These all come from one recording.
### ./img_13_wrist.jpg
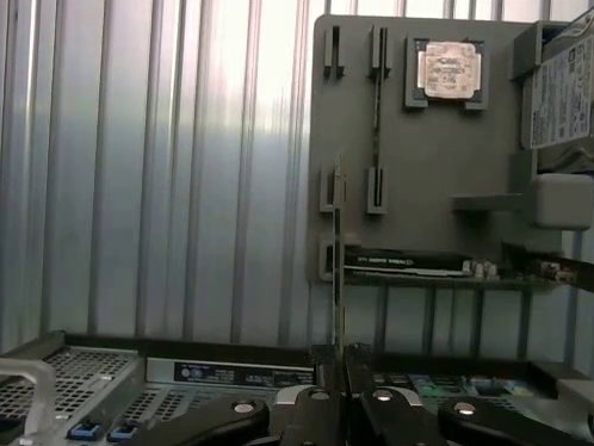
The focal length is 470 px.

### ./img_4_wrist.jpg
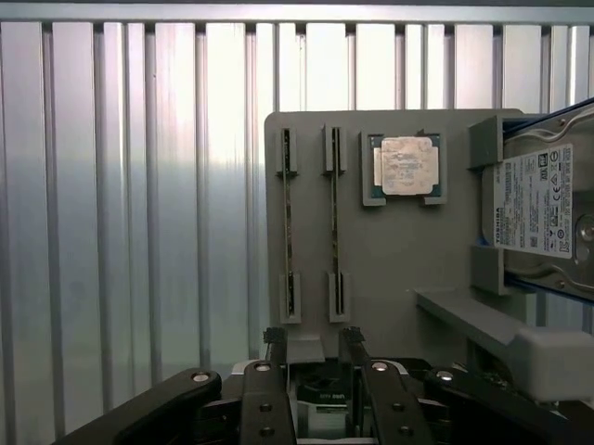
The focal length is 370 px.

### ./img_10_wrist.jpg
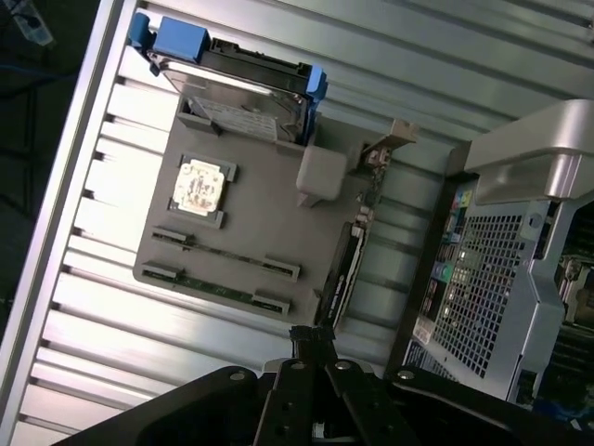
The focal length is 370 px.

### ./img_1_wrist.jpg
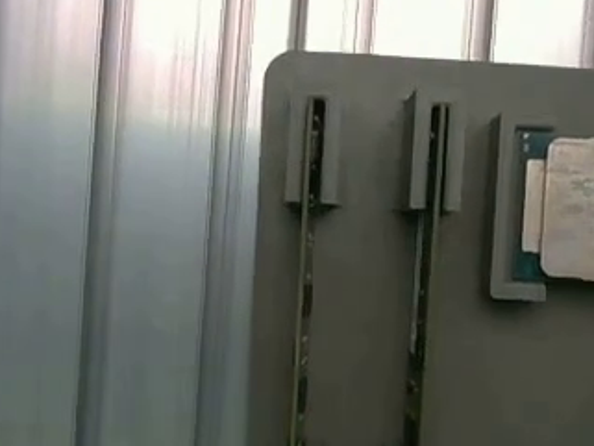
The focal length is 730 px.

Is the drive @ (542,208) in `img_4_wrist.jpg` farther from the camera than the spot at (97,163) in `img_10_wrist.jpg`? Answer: no
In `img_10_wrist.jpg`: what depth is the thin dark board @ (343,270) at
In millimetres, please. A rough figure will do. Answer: 291 mm
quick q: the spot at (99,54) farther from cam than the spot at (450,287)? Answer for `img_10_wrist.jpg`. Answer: yes
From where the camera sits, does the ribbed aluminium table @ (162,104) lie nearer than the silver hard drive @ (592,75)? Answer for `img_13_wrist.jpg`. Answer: no
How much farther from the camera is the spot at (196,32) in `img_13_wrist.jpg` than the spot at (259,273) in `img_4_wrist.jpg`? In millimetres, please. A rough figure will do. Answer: 90 mm
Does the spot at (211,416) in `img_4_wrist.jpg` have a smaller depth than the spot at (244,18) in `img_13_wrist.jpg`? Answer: yes
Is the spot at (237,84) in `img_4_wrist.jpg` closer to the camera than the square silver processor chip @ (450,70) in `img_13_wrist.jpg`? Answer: yes
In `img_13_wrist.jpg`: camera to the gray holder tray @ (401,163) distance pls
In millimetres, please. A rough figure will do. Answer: 373 mm
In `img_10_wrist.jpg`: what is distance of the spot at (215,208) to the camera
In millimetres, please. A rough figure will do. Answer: 348 mm
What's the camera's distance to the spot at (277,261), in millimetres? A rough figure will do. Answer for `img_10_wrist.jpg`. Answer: 346 mm
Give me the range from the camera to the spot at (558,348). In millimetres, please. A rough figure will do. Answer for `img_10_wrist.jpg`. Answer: 358 mm
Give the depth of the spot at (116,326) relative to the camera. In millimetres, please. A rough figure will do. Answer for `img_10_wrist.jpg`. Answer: 369 mm
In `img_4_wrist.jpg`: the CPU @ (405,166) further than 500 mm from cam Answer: no
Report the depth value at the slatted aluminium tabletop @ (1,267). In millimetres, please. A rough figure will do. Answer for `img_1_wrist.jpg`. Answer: 239 mm
